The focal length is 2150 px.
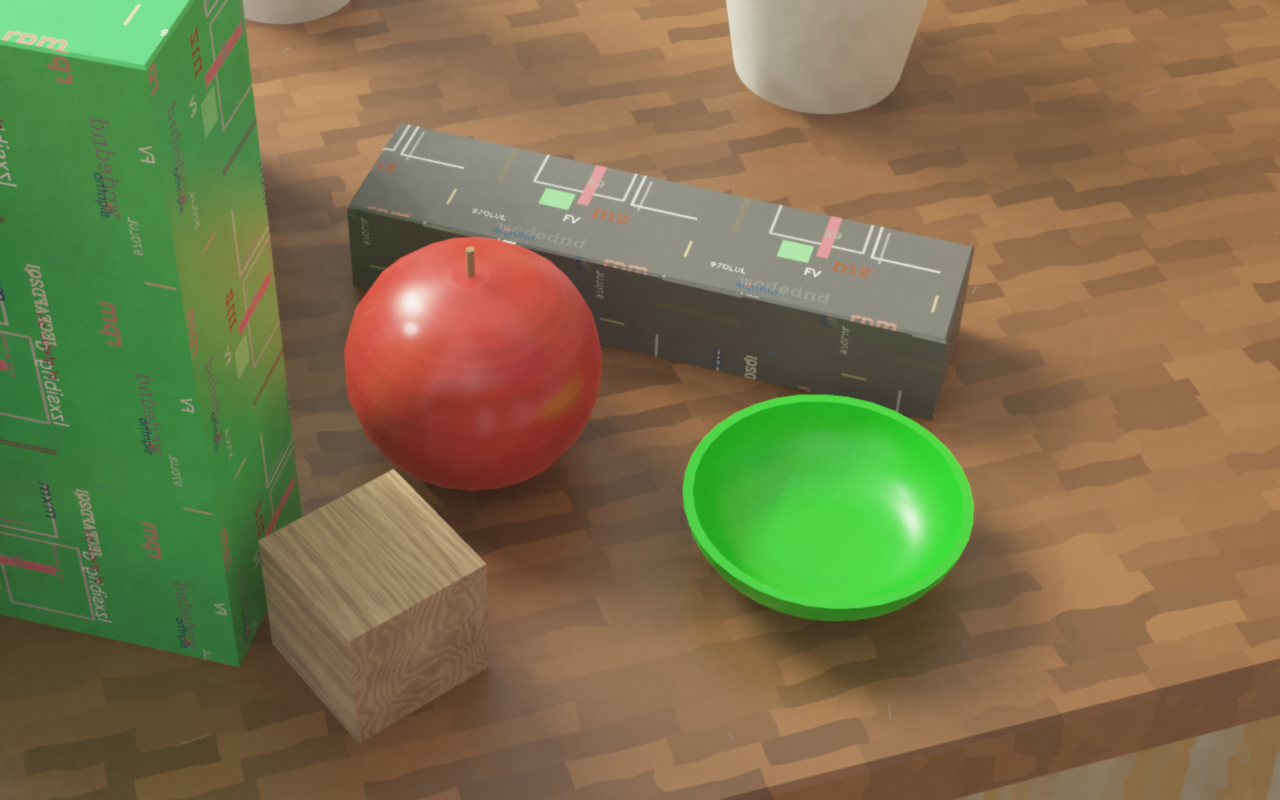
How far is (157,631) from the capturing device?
2.073 feet

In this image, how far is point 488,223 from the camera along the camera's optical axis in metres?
0.725

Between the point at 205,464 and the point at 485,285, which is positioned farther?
the point at 485,285

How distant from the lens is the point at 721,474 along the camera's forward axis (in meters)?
0.679

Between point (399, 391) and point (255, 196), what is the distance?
94 millimetres

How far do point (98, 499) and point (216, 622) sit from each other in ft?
0.174

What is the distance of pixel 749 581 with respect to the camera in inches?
24.90

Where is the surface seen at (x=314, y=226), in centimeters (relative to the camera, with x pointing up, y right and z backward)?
(6.3, -11.8, -77.8)

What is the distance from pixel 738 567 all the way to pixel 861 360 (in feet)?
0.298

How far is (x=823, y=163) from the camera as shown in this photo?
814 mm

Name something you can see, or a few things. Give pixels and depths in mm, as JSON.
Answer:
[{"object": "bowl", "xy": [827, 506], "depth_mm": 683}, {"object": "box", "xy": [686, 266], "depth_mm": 713}]

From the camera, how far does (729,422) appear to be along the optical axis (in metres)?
0.679

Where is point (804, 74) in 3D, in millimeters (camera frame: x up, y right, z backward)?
(124, 63, -820)

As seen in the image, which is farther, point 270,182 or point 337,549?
point 270,182

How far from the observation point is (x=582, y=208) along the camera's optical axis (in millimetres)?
732

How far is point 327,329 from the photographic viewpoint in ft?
2.428

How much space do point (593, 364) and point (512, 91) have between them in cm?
21.0

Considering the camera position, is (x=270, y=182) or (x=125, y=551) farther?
(x=270, y=182)
